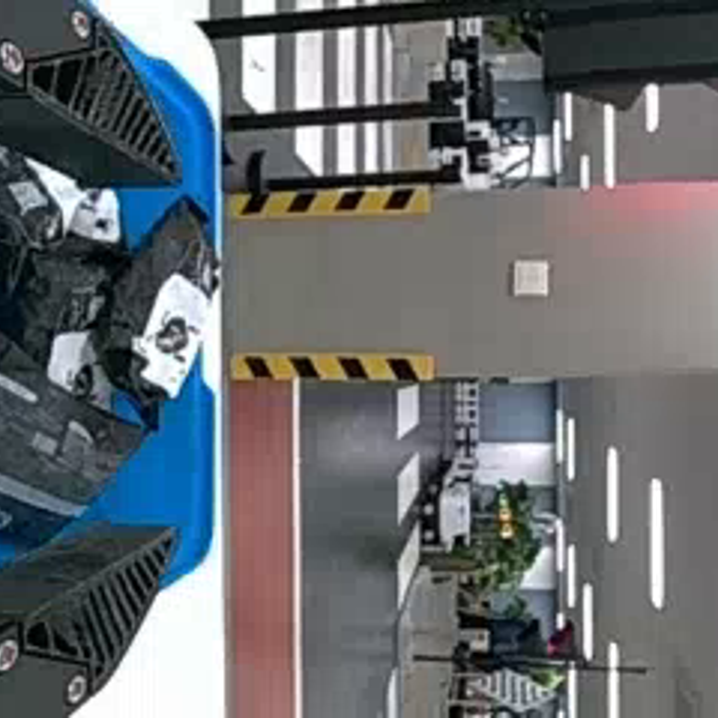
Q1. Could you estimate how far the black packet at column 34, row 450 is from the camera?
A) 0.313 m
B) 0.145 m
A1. A)

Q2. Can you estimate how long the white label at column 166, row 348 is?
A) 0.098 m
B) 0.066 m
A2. B)

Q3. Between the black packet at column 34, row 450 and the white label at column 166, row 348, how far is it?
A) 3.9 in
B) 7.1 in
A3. A)

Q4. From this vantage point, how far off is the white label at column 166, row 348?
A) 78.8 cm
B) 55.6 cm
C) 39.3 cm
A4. C)

